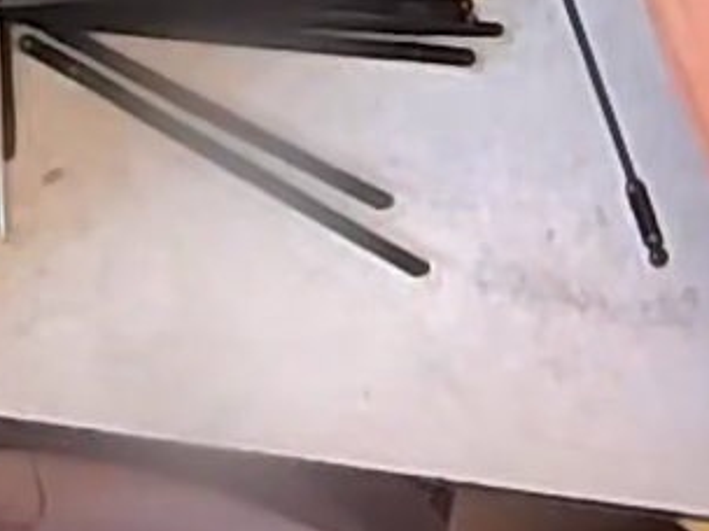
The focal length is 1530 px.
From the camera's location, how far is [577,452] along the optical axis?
348 mm

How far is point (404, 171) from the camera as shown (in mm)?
333

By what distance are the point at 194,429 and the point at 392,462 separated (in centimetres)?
4.4

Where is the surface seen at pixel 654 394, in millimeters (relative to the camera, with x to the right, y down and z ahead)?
(66, 28, 352)

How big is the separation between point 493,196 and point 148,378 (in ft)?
0.278

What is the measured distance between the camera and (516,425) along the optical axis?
0.344 meters

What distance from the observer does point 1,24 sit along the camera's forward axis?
0.306 m

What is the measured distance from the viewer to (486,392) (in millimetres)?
343

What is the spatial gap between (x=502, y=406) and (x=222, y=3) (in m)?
0.108

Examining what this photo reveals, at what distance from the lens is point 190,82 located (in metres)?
0.320

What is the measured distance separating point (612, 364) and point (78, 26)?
0.139 m

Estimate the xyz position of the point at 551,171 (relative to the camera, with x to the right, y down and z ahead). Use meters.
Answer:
(0.043, -0.021, 0.338)

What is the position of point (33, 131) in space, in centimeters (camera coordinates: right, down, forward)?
(-6.7, -2.8, 31.4)

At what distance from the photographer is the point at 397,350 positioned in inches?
13.29

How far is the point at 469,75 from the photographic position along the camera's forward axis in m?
0.331

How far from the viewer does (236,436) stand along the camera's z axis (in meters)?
0.335

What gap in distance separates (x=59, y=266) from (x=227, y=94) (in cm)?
5.1

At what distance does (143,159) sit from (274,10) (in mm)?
42
